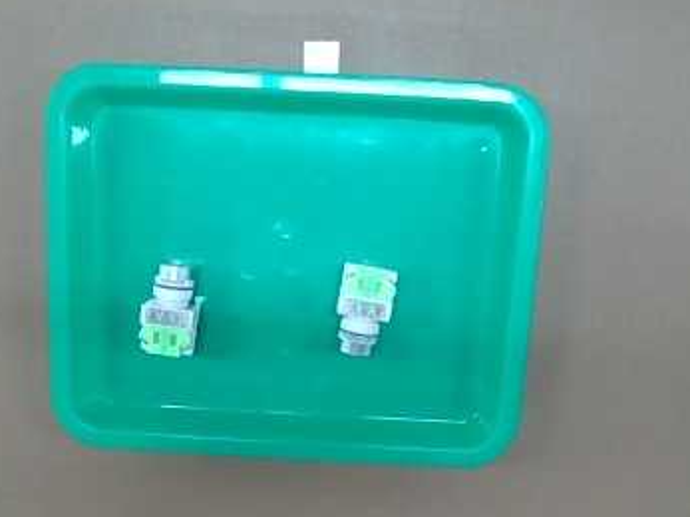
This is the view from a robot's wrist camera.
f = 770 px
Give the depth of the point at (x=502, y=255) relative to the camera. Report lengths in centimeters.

55 centimeters.

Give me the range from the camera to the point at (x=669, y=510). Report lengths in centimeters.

Looks like 58 centimeters.

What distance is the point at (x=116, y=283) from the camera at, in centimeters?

The camera is 55 centimeters from the point at (x=116, y=283).

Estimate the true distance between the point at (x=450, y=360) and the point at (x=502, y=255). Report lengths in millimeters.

I get 86 millimeters.

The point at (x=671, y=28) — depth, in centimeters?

Approximately 54 centimeters.

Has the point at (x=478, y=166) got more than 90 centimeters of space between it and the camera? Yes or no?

No

